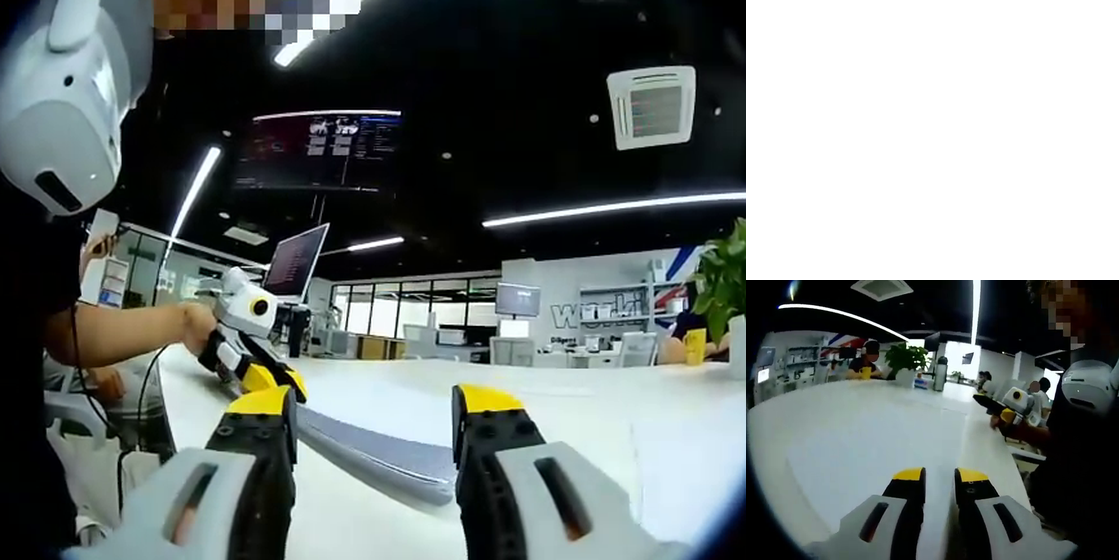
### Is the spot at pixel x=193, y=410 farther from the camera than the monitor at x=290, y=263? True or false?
false

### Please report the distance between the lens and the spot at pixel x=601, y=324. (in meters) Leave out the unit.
3.548

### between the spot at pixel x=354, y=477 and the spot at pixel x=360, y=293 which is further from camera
spot at pixel x=360, y=293

